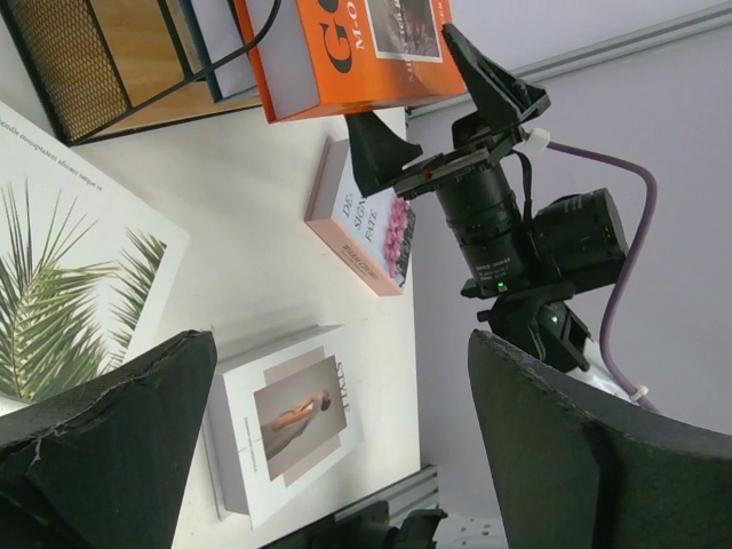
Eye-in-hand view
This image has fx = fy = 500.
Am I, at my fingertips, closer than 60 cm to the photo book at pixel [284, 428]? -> yes
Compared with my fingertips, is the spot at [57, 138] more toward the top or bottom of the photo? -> top
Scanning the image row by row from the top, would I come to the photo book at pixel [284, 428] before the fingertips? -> no
